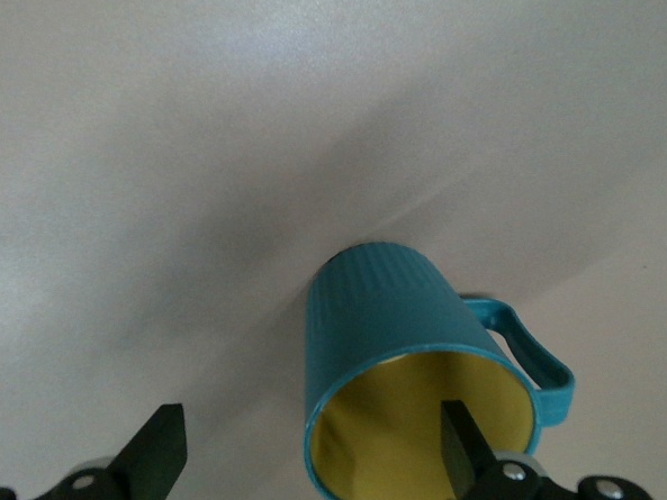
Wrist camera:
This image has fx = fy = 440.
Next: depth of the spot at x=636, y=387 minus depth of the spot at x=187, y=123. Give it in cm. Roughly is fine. Approx. 8 cm
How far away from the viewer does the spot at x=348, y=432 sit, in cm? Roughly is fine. Approx. 19 cm
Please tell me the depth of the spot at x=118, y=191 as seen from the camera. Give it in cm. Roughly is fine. Approx. 20 cm
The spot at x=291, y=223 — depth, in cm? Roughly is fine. Approx. 21 cm
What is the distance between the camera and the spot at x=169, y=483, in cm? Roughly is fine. Approx. 14 cm
